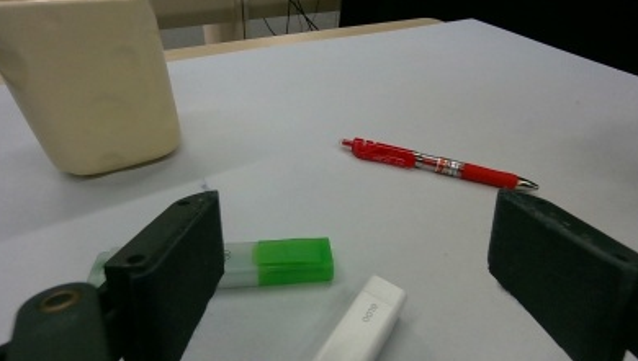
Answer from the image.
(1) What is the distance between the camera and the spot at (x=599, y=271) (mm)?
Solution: ~63 millimetres
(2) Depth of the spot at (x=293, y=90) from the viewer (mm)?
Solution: ~368 millimetres
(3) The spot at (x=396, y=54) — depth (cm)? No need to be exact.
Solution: ~47 centimetres
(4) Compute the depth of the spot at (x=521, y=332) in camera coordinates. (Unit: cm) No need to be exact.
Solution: ~17 centimetres
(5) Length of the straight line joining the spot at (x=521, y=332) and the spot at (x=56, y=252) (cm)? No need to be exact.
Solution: ~25 centimetres
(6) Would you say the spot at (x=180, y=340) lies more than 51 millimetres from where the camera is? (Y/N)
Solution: Y
